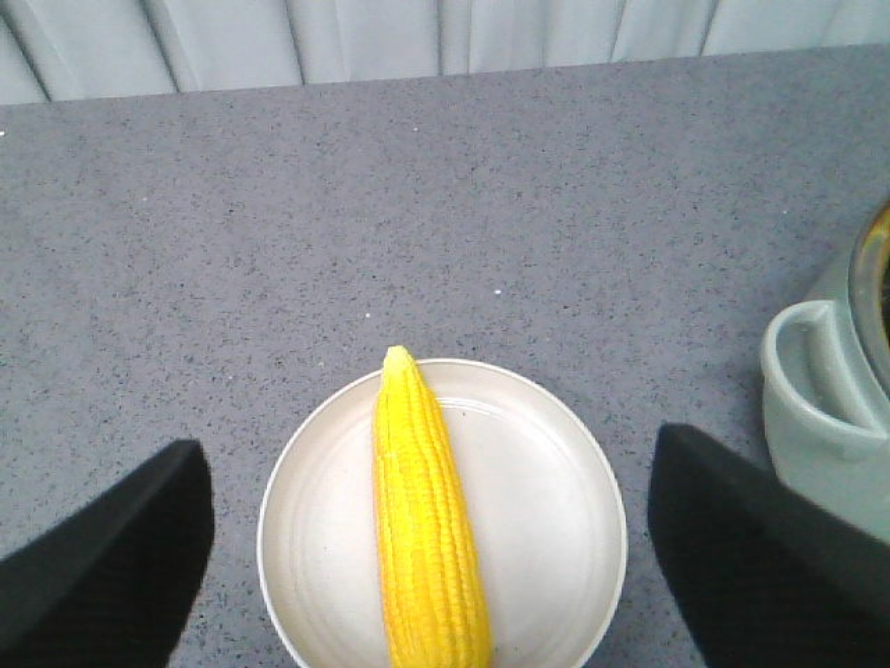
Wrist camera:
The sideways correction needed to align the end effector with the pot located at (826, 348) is 18cm to the right.
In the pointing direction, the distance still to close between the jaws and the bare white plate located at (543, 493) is 22cm.
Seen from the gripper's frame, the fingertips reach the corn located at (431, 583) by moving 0cm to the right, 17cm down and 15cm forward.
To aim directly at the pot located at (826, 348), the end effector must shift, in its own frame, down.
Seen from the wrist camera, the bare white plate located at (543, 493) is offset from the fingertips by 7cm to the right.
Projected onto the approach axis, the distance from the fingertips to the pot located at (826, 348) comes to 18cm.
